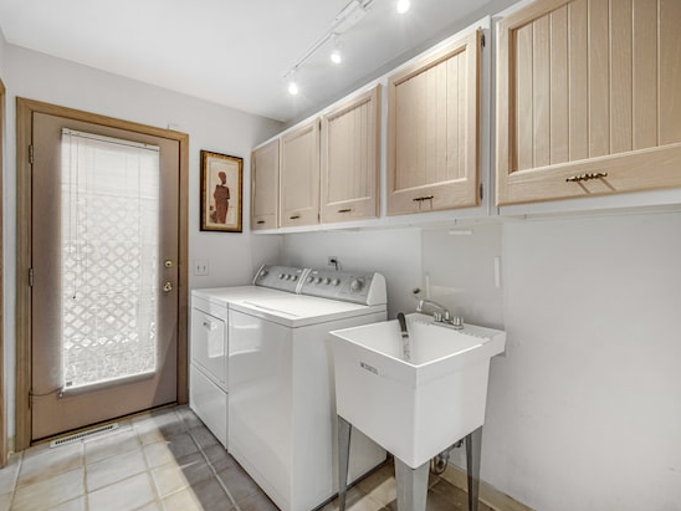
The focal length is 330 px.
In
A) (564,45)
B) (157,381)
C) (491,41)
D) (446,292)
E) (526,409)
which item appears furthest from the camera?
(157,381)

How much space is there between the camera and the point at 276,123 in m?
3.07

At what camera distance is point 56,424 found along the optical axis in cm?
210

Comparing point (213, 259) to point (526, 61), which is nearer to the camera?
point (526, 61)

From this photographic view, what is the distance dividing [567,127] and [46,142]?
8.98 ft

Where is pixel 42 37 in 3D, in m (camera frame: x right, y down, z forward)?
(-1.68, -1.23, 1.88)

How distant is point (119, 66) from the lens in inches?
85.4

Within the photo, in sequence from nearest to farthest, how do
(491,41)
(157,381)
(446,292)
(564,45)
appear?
(564,45), (491,41), (446,292), (157,381)

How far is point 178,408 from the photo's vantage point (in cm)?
249

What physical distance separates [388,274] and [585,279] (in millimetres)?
1024

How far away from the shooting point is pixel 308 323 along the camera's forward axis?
1.51 meters

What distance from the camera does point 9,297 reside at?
6.35ft

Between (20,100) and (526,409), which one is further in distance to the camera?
(20,100)

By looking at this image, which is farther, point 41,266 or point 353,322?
point 41,266

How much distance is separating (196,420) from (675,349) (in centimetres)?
262

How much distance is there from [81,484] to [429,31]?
3.03 metres

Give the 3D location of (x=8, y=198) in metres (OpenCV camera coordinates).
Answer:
(-1.91, -0.33, 1.92)

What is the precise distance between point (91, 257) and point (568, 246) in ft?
8.87

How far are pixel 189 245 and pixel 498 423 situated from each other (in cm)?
235

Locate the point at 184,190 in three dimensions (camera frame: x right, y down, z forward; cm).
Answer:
(-119, -50, 253)

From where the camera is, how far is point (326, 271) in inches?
87.2

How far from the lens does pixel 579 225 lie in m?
1.29

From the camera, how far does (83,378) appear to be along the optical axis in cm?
218
